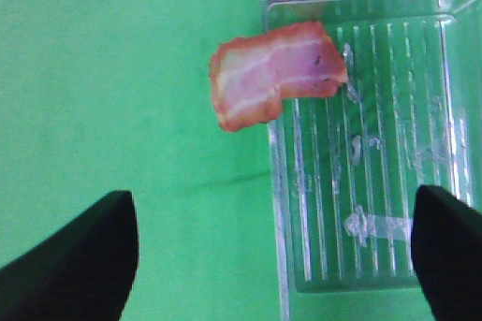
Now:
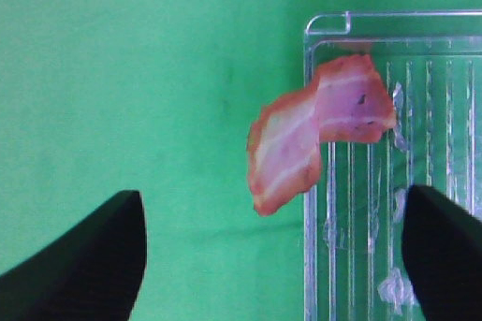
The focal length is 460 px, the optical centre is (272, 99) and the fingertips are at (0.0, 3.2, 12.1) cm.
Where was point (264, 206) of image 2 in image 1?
[227, 123]
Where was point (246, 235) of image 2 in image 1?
[226, 185]
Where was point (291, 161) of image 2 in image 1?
[250, 94]
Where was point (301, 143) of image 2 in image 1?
[258, 81]
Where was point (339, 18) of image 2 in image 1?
out of view
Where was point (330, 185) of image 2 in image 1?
[297, 137]
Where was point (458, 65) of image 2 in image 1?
[397, 27]
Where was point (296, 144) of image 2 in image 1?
[254, 81]
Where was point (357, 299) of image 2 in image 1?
[326, 234]
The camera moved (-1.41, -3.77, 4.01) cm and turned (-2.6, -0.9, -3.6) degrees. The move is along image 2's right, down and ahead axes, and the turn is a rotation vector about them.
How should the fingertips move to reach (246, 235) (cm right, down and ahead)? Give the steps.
Match in image 1: (226, 185)
Lens distortion: small
With the camera's turn undone = (226, 185) rotated by (2.6, 0.9, 3.6) degrees = (229, 161)
Parallax in y = 161 - 235 = -74 px
Pixels from centre = 161 - 99 = 62 px
Depth = (focal length * move down - pixels from centre * move ahead) / parallax = (460 * (-3.77) - 62 * 4.01) / (-74) = (-1734.2 - 248.62) / (-74) = -1982.82 / (-74) = 26.8 cm
Right of the camera = (x - centre x) * depth / focal length = (246 - 272) * 26.8 / 460 = -1.5 cm
Down from the camera = (y - centre y) * depth / focal length = (235 - 99) * 26.8 / 460 = 7.9 cm
Offset = (right, down, depth) - fingertips = (-1.5, 7.9, 26.8) - (0.0, 3.2, 12.1) = (-1.5, 4.7, 14.7) cm
Between the fingers? no
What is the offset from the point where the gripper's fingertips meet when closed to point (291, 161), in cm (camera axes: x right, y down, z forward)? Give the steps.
Match in image 1: (250, 94)
Lens distortion: small
With the camera's turn undone = (250, 94) rotated by (2.6, 0.9, 3.6) degrees = (258, 72)
Parallax in y = 72 - 161 = -89 px
Pixels from centre = 72 - 99 = -27 px
Depth = (focal length * move down - pixels from centre * move ahead) / parallax = (460 * (-3.77) - (-27) * 4.01) / (-89) = (-1734.2 - (-108.27)) / (-89) = -1625.93 / (-89) = 18.3 cm
Right of the camera = (x - centre x) * depth / focal length = (291 - 272) * 18.3 / 460 = 0.8 cm
Down from the camera = (y - centre y) * depth / focal length = (161 - 99) * 18.3 / 460 = 2.5 cm
Offset = (right, down, depth) - fingertips = (0.8, 2.5, 18.3) - (0.0, 3.2, 12.1) = (0.8, -0.7, 6.2) cm
Between the fingers? no
